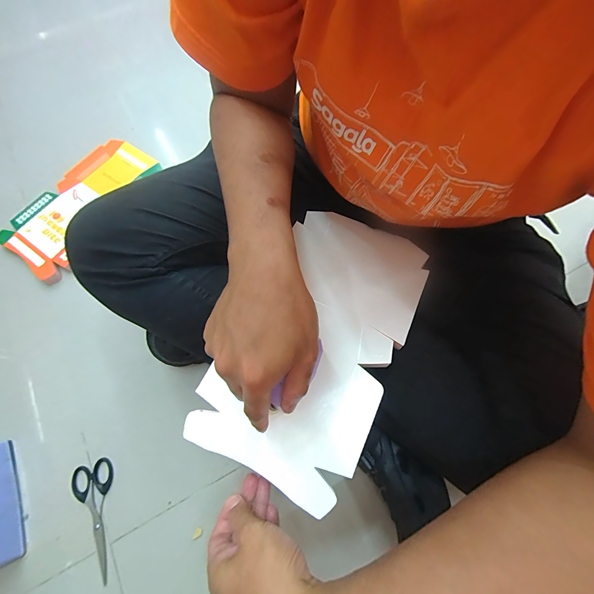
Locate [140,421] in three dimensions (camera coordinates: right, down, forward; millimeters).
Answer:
(-253, 202, 481)

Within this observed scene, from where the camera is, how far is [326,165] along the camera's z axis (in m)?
0.37

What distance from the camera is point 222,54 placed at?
0.842ft

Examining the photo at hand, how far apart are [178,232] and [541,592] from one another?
396 millimetres

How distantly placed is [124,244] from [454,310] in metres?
0.40

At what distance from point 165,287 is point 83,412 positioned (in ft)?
1.07

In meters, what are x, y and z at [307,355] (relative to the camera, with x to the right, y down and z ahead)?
(0.008, 0.043, 0.218)

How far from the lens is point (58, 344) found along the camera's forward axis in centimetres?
54.1

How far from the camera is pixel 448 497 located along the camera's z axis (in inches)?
12.94

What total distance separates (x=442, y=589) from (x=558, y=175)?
10.29 inches

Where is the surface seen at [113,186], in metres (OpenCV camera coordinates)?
(-0.407, -0.245, 0.655)

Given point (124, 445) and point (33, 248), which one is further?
point (33, 248)

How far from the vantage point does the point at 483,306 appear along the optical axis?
0.36m

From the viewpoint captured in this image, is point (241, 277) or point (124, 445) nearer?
point (241, 277)

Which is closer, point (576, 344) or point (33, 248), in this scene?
point (576, 344)

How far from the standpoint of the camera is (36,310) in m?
0.56

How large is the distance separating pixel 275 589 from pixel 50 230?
0.68 m

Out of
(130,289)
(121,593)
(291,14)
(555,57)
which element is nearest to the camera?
(555,57)

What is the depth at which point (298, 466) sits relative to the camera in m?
0.29

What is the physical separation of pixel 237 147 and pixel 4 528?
0.59 meters

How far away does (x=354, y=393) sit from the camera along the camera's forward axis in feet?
1.02

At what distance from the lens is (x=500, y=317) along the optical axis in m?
0.35

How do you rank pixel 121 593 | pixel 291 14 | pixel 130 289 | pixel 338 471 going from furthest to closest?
pixel 121 593
pixel 130 289
pixel 338 471
pixel 291 14
